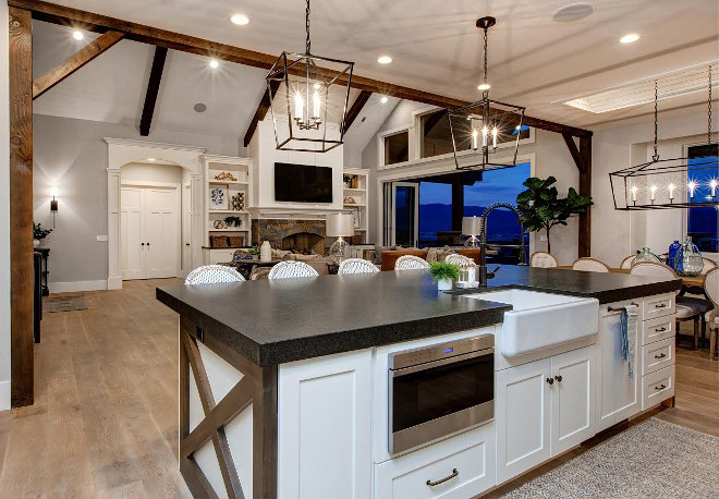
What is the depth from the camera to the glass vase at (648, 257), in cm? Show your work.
Edges: (631, 264), (662, 261)
Real size parallel to the image plane ≈ 36.0 cm
Size in the image = sqrt((662 - 631)^2 + (264 - 261)^2) = 31 px
Focal length ≈ 450 px
Distance = focal length * real size / size in the image = 450 * 36.0 / 31 = 522.6 cm
